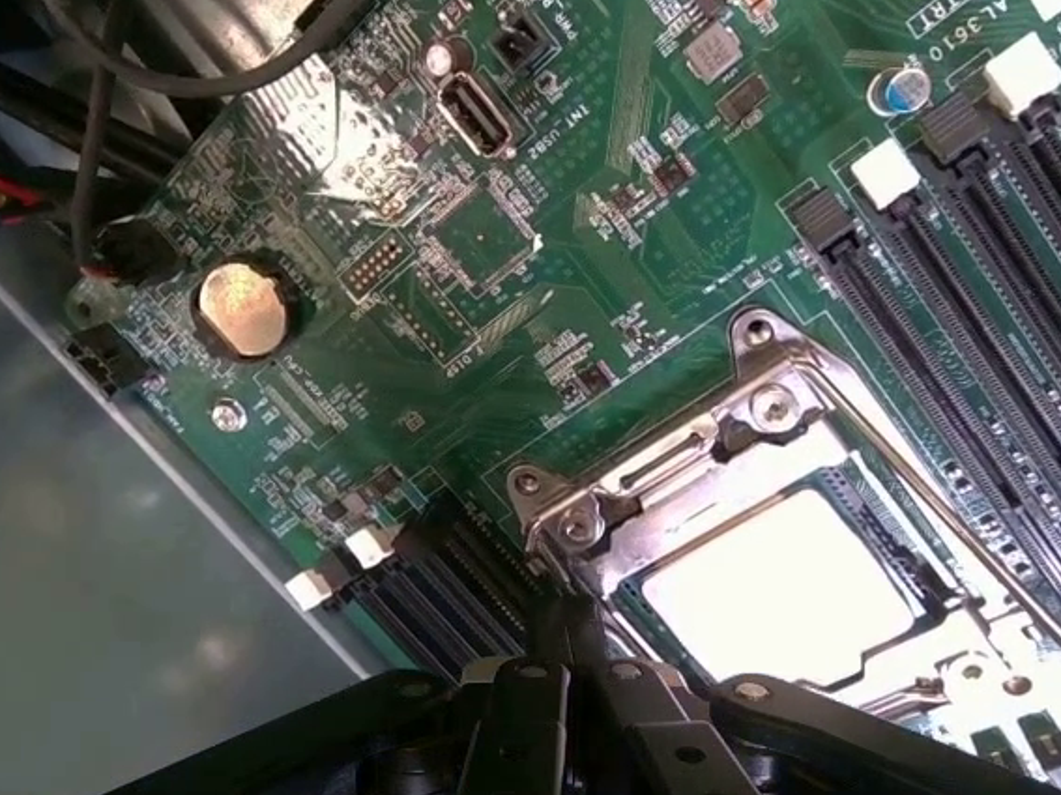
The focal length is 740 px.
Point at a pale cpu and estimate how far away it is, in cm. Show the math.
Pixel: (781, 593)
Edge pixels: (703, 666), (856, 537)
Apparent size = √((856 − 703)² + (666 − 537)²) = 200 px
True size ≈ 4.2 cm
Depth = focal length × true size / apparent size = 740 × 4.2 / 200 = 15.5 cm
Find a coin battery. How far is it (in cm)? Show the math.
Pixel: (244, 309)
Edge pixels: (208, 271), (285, 340)
Apparent size = √((285 − 208)² + (340 − 271)²) = 103 px
True size ≈ 2.1 cm
Depth = focal length × true size / apparent size = 740 × 2.1 / 103 = 15.1 cm
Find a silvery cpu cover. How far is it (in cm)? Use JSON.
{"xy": [650, 500], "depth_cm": 14.7}
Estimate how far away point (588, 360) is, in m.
0.14
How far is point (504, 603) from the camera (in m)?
0.17
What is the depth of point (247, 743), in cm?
9.0
